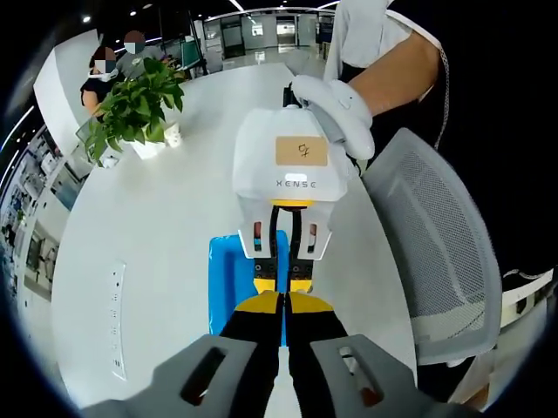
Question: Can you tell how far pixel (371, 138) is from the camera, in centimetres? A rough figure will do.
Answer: 9

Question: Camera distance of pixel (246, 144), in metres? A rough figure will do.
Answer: 0.09

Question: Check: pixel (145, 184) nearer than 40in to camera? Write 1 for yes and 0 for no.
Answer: 1

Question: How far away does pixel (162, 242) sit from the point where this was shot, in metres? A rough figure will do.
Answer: 0.33

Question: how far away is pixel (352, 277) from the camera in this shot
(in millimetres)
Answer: 277

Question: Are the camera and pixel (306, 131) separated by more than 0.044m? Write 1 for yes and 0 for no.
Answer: 1

